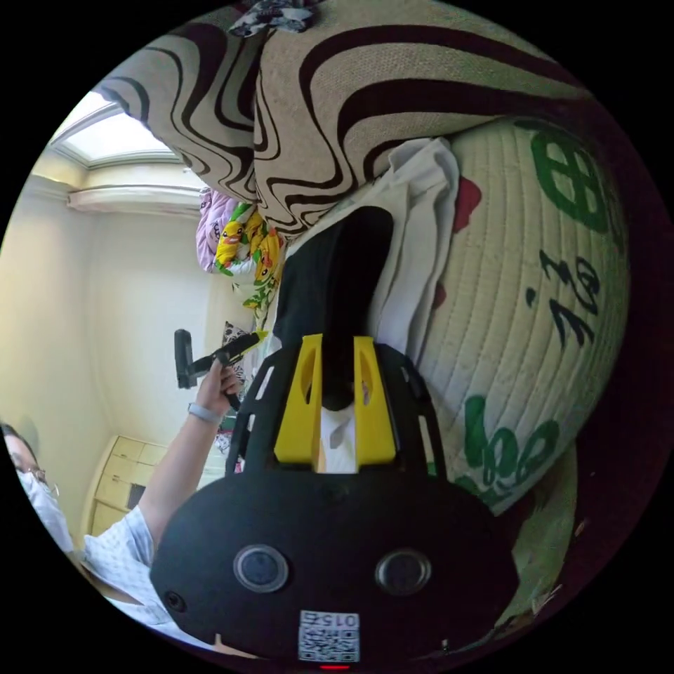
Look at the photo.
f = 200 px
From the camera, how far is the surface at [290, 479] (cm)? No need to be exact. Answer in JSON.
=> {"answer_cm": 5}
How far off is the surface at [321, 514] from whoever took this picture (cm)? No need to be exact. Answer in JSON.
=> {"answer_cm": 4}
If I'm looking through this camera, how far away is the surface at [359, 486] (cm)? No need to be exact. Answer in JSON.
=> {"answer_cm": 5}
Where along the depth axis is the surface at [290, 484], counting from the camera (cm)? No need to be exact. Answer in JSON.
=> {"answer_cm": 5}
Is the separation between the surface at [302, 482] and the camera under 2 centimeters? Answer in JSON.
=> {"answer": false}
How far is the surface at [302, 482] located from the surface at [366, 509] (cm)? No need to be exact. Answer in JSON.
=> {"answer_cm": 2}
